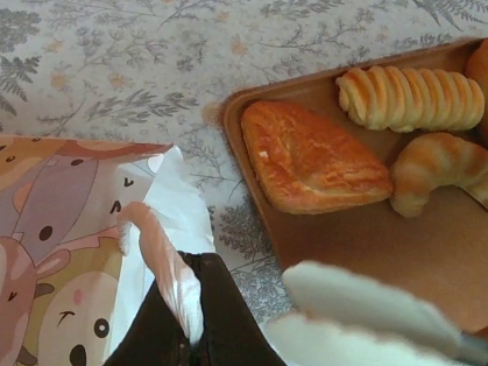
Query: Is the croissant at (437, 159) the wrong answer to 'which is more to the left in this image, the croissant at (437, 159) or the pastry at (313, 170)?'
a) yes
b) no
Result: a
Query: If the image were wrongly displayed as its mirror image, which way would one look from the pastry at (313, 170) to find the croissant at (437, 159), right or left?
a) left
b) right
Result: a
